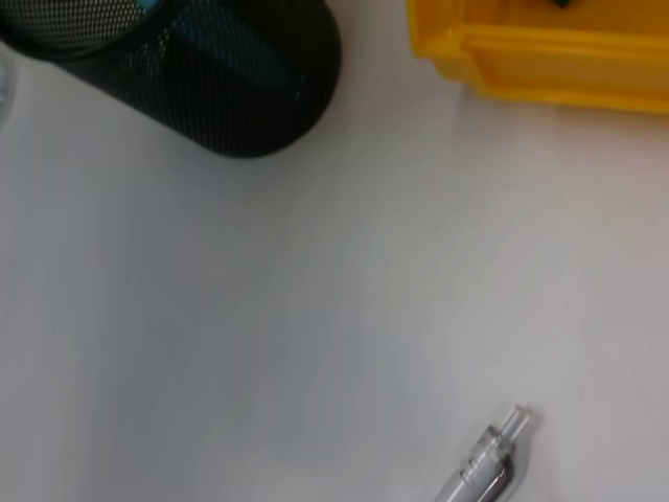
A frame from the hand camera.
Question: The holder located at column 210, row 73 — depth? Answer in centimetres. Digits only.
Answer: 20.0

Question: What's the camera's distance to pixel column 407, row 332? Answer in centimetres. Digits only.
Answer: 23.6

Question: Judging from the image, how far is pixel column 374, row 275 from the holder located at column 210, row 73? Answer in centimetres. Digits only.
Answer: 9.5

